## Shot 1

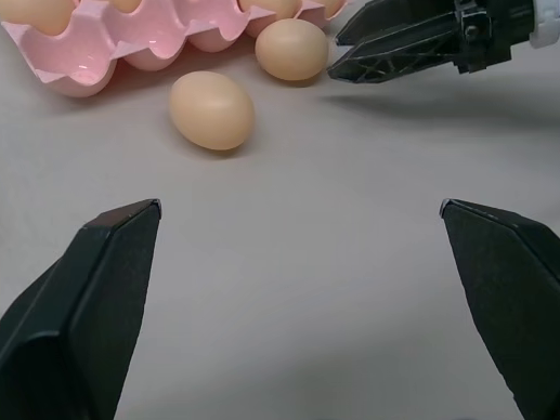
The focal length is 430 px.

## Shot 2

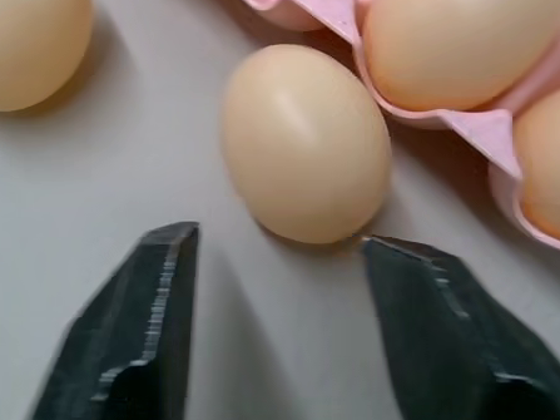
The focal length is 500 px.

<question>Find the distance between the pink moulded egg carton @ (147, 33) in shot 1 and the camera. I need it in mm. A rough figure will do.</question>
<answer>Estimated at 252 mm.</answer>
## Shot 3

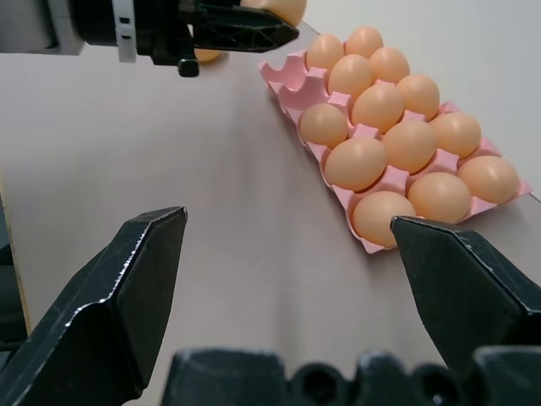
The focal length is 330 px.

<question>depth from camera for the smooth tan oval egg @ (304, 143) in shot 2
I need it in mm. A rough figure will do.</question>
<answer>101 mm from the camera.</answer>
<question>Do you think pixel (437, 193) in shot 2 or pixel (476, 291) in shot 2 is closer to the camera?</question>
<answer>Pixel (476, 291) in shot 2 is closest.</answer>
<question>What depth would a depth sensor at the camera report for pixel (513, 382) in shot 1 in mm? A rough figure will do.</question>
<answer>Roughly 80 mm.</answer>
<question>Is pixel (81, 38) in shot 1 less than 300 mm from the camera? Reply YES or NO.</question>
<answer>YES</answer>
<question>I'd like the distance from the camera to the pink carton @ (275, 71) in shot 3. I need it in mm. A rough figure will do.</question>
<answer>Approximately 341 mm.</answer>
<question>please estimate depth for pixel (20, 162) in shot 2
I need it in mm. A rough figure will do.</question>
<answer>Close to 130 mm.</answer>
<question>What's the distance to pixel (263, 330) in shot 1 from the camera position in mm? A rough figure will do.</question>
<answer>Pixel (263, 330) in shot 1 sits about 170 mm away.</answer>
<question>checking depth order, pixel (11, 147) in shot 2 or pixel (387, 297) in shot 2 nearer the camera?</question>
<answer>Pixel (387, 297) in shot 2 is closer to the camera.</answer>
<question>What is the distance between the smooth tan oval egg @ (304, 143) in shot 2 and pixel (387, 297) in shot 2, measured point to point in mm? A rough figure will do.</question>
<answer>Best guess: 35 mm.</answer>
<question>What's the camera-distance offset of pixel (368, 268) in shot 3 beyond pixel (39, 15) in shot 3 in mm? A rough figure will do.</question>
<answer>About 72 mm.</answer>
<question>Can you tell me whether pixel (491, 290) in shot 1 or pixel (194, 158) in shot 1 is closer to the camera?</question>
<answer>Pixel (491, 290) in shot 1 is nearer the lens.</answer>
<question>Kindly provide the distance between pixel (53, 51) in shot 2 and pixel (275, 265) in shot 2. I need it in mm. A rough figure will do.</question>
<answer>About 78 mm.</answer>
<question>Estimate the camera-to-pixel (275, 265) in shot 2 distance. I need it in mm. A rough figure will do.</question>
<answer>The depth is 124 mm.</answer>
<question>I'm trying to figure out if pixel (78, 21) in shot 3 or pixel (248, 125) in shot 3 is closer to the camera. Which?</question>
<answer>Pixel (78, 21) in shot 3 is nearer.</answer>
